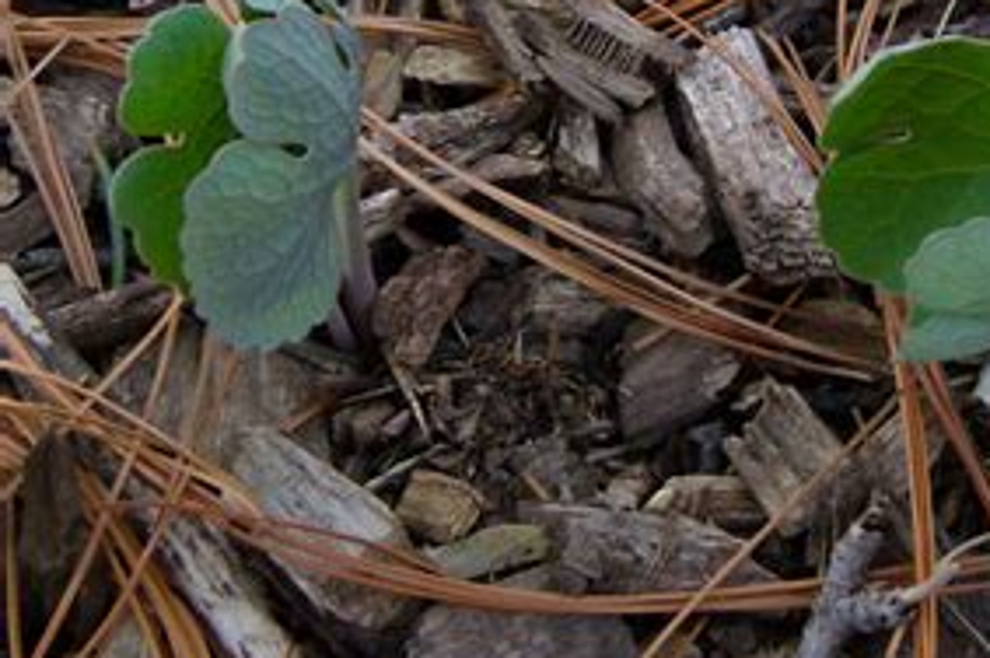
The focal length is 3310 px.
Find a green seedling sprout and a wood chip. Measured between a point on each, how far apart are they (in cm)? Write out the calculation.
Green seedling sprout: pixel (250, 166), depth: about 27.2 cm
Wood chip: pixel (634, 551), depth: about 28.9 cm
Offset in the image plane: about 4.7 cm
Depth offset = 28.9 - 27.2 = 1.7 cm
Distance = sqrt(offset in the image plane^2 + depth offset^2) = sqrt(4.7^2 + 1.7^2) = 5.0 cm
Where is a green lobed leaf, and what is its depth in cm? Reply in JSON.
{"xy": [977, 92], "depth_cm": 27.9}
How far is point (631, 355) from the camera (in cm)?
30.5
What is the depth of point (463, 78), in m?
0.325
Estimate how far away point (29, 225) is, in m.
0.310
